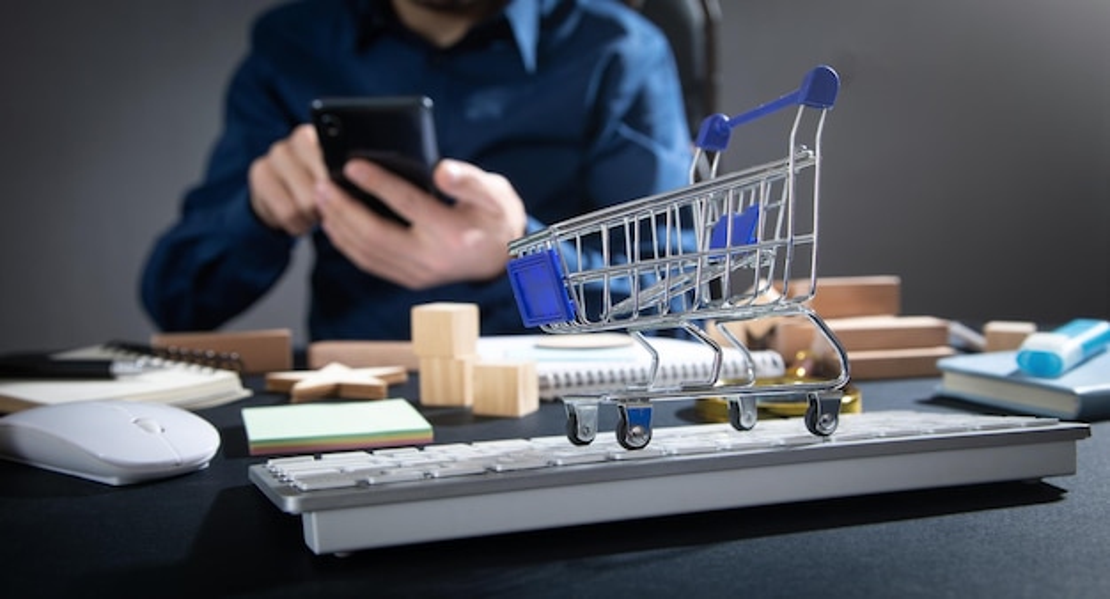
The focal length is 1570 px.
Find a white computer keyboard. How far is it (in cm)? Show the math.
Location: (648, 475)
Edges: (272, 497), (1087, 433)
Span in the image = √((1087 - 272)² + (497 - 433)²) = 818 px
Physical span ≈ 27.2 cm
Distance from the camera = focal length × physical span / span in the image = 1570 × 27.2 / 818 = 52.2 cm
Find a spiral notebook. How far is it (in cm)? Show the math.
Location: (621, 362)
Edges: (479, 355), (784, 365)
Span in the image = √((784 - 479)² + (365 - 355)²) = 305 px
Physical span ≈ 15.1 cm
Distance from the camera = focal length × physical span / span in the image = 1570 × 15.1 / 305 = 77.7 cm
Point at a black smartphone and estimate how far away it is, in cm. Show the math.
Location: (378, 140)
Edges: (312, 117), (438, 160)
Span in the image = √((438 - 312)² + (160 - 117)²) = 133 px
Physical span ≈ 7.9 cm
Distance from the camera = focal length × physical span / span in the image = 1570 × 7.9 / 133 = 93.3 cm
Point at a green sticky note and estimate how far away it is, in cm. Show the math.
Location: (334, 427)
Edges: (247, 431), (429, 424)
Span in the image = √((429 - 247)² + (431 - 424)²) = 182 px
Physical span ≈ 7.5 cm
Distance from the camera = focal length × physical span / span in the image = 1570 × 7.5 / 182 = 64.7 cm
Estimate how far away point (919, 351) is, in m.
0.839
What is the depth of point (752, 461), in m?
0.527
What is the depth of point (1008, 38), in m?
1.186
